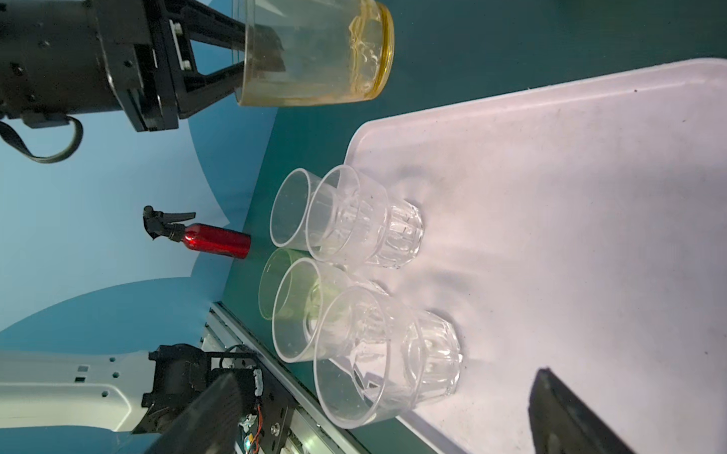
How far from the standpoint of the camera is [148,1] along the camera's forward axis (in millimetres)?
165

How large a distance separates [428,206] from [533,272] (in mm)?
121

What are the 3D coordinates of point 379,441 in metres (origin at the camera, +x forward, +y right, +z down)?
(0.329, 0.016, 0.183)

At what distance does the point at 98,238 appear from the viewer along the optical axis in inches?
25.47

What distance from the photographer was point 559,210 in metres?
0.237

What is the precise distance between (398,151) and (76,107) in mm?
289

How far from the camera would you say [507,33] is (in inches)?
12.19

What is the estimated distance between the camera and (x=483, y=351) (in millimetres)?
261

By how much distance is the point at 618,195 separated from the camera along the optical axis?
0.691ft

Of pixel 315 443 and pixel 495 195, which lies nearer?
pixel 495 195

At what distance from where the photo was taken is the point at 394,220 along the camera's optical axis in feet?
1.058

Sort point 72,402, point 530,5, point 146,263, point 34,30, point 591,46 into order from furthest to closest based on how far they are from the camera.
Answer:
point 146,263 → point 72,402 → point 530,5 → point 591,46 → point 34,30

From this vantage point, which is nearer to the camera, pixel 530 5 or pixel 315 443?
pixel 530 5

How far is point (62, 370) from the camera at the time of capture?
395 mm

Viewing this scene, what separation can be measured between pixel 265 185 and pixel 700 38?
0.676 metres

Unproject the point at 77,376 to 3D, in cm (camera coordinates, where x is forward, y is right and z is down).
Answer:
(39.9, -31.1, 15.0)

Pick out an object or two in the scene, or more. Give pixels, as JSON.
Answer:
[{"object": "short yellow glass", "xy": [314, 30]}]

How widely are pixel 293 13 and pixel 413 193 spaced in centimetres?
21.7
